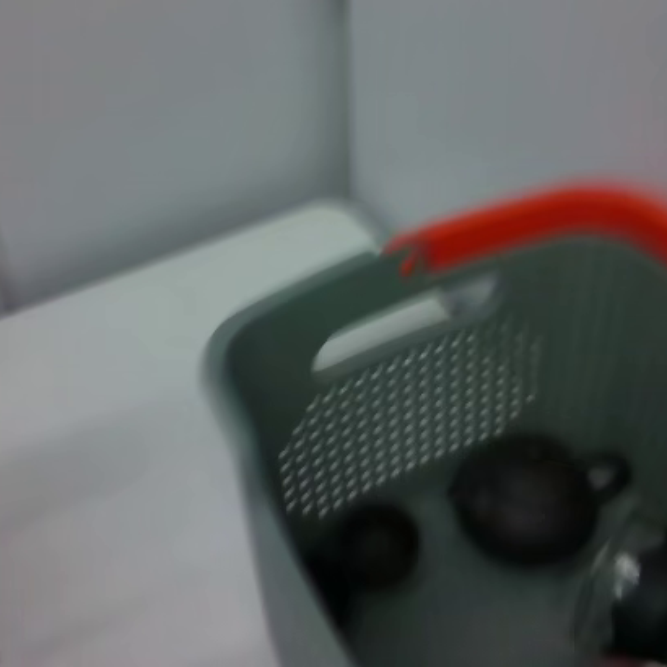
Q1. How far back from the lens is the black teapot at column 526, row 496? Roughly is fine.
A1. 544mm

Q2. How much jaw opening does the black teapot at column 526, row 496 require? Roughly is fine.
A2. 80mm

